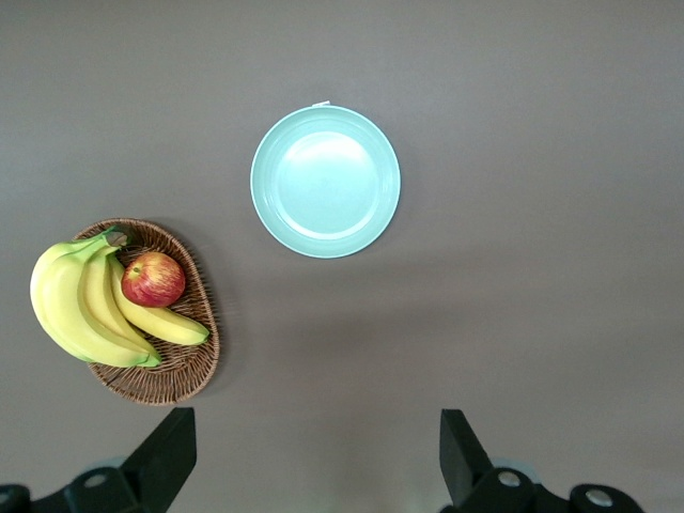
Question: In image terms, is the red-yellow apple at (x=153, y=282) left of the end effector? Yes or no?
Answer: yes

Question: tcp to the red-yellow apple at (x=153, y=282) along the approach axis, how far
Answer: The gripper's remaining advance to be level with the red-yellow apple at (x=153, y=282) is 37.1 centimetres.

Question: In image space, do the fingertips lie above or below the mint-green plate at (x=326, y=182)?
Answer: The fingertips appear below the mint-green plate at (x=326, y=182) in the photo.

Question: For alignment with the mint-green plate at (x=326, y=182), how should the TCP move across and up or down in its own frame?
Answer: Aligning the claw with the mint-green plate at (x=326, y=182) in the gripper's own frame takes 1.6 centimetres left and 13.4 centimetres up.

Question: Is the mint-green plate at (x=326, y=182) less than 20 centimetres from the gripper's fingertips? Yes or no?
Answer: no

